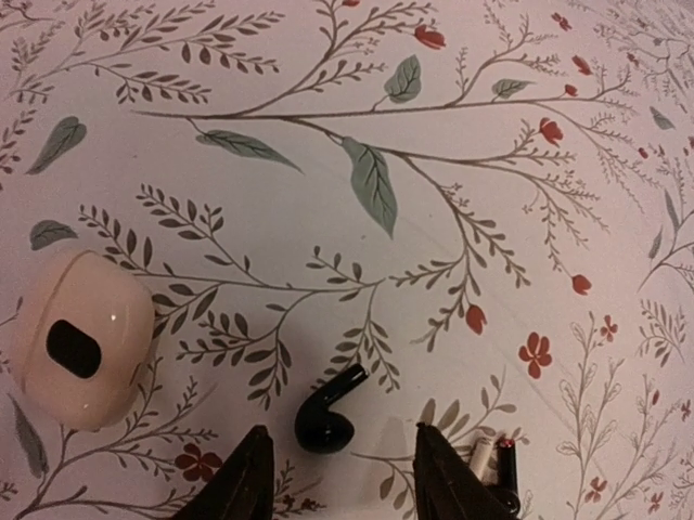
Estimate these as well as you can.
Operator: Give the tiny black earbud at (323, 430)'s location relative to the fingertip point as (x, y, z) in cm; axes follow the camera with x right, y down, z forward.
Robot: -0.6, 0.0, 0.7
